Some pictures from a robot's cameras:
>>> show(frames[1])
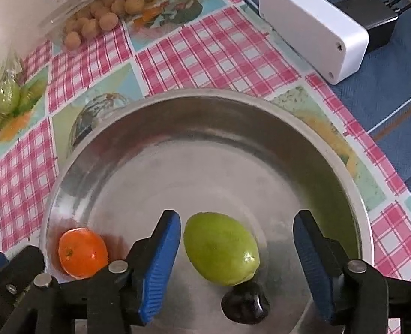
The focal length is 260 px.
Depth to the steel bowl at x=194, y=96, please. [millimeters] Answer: Roughly 181 mm.
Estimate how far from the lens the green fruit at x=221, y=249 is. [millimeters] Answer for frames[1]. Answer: 141 mm from the camera.
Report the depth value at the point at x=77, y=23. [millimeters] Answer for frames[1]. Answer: The camera is 268 mm from the point at x=77, y=23.
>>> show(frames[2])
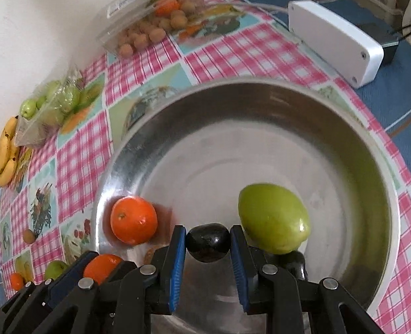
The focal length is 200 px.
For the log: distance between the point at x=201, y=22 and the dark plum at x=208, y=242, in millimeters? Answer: They're about 305 mm apart.
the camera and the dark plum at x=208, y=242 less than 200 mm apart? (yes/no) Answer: Yes
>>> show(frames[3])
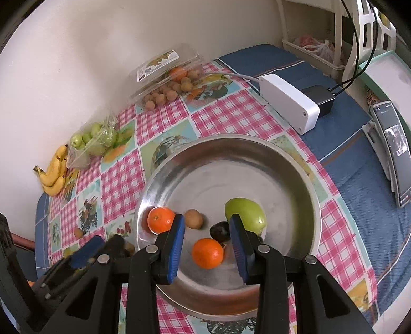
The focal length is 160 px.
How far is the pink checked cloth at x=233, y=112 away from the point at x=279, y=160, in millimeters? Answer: Somewhere around 130 mm.
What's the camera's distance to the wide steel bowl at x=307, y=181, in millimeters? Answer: Estimated at 152 mm.
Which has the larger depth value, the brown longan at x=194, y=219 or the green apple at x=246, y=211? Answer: The brown longan is farther.
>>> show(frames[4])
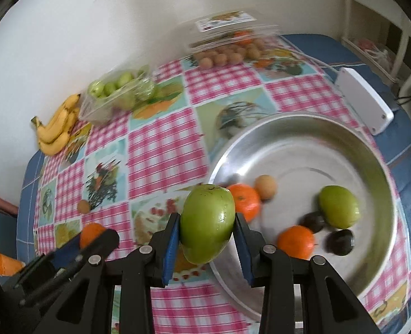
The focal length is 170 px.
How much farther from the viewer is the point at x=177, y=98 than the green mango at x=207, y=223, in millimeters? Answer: 182 mm, approximately.
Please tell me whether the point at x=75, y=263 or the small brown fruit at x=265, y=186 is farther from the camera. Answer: It's the small brown fruit at x=265, y=186.
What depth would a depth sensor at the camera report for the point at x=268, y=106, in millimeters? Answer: Approximately 227 mm.
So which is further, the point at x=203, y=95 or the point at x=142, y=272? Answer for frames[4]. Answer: The point at x=203, y=95 is further away.
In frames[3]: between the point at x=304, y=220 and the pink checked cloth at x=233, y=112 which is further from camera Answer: The pink checked cloth at x=233, y=112 is deeper.
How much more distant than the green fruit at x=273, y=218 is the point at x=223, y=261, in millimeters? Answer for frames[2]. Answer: It's 31 mm farther away.
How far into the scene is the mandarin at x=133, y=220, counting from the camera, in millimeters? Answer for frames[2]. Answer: It's roughly 142 mm from the lens.
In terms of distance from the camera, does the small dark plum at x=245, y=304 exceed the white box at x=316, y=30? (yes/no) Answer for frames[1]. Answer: No
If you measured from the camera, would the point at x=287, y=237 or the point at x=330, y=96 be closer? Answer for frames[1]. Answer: Should be the point at x=287, y=237.
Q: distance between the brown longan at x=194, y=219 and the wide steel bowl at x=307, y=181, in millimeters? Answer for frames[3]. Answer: roughly 142 mm
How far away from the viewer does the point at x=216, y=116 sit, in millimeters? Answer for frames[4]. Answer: Around 242 mm.
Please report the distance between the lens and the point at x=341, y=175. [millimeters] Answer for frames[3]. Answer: The depth is 165 mm.
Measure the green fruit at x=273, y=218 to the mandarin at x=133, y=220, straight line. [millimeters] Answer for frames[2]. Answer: 99 mm
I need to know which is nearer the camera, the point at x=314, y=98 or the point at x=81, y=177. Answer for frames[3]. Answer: It's the point at x=314, y=98.
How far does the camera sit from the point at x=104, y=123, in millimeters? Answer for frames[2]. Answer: That's 241 mm.
